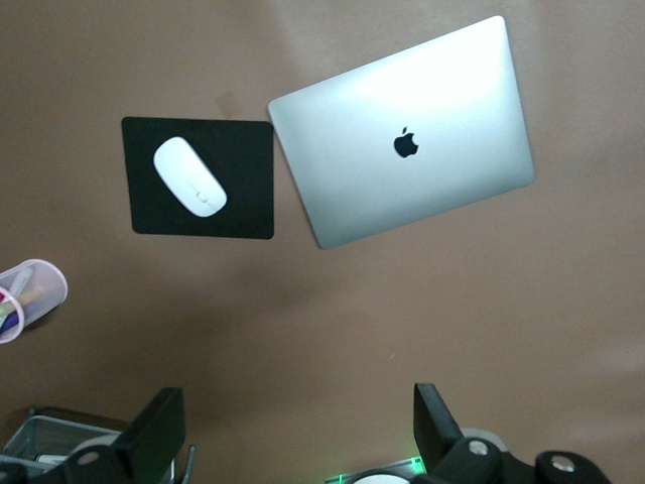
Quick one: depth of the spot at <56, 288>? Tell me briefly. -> Looks like 0.583 metres.
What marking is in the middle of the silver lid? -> A dark apple logo
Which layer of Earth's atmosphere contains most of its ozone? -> The stratosphere
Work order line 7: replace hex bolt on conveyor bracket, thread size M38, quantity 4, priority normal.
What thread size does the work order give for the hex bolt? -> The thread size given is M38.
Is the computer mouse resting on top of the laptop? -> No, the mouse is resting on a black mouse pad.
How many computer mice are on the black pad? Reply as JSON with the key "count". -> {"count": 1}
